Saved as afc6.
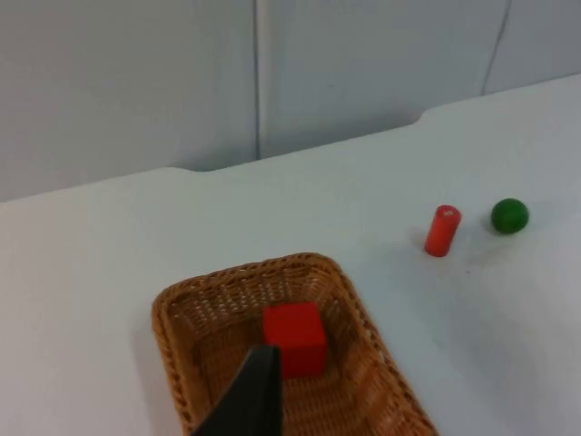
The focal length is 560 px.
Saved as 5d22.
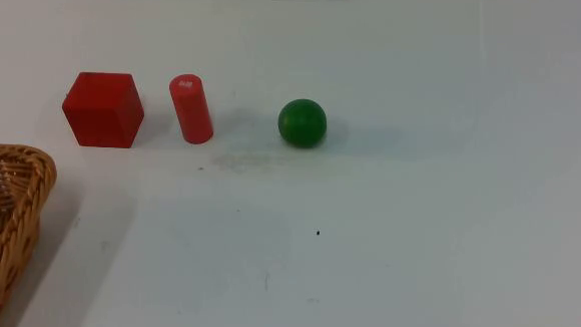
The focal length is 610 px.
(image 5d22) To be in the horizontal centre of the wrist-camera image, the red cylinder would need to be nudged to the right.
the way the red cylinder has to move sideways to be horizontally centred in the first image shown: left.
